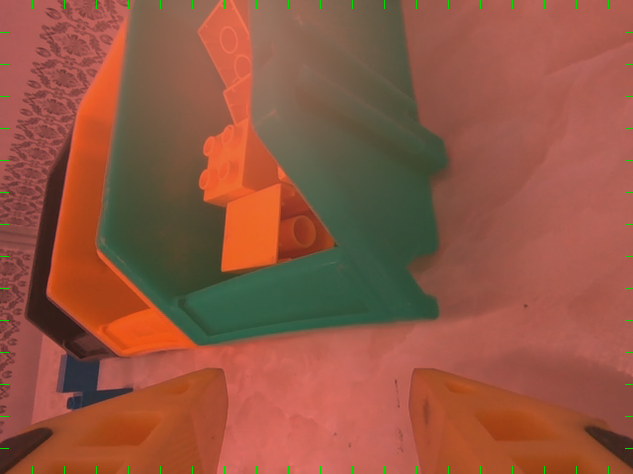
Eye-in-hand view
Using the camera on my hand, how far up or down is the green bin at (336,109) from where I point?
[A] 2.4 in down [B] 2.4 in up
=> B
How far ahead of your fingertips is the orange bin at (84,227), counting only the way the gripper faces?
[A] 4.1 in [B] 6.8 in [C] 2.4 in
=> B
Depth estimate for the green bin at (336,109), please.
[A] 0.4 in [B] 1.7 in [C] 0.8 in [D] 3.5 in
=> D
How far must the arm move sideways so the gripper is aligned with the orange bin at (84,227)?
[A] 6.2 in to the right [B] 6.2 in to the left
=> B
